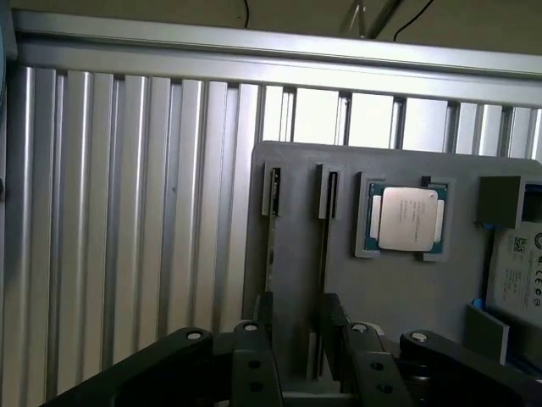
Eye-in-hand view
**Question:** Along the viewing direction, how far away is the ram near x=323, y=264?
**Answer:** 226 mm.

